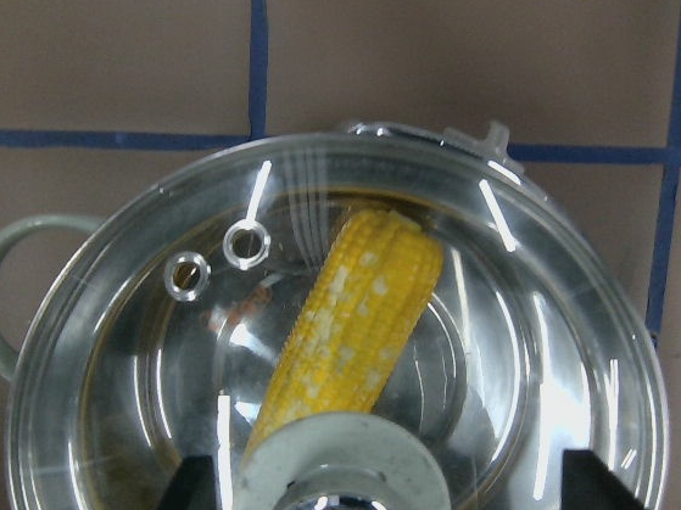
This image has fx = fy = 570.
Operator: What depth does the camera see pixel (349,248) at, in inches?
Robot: 9.9in
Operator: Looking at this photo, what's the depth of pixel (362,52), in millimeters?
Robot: 323mm
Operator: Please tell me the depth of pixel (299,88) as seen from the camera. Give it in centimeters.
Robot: 32.5cm
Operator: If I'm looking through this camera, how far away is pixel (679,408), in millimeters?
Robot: 351mm
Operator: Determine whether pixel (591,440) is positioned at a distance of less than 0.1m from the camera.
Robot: No
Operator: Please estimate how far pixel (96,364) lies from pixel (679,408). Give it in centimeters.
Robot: 33.7cm
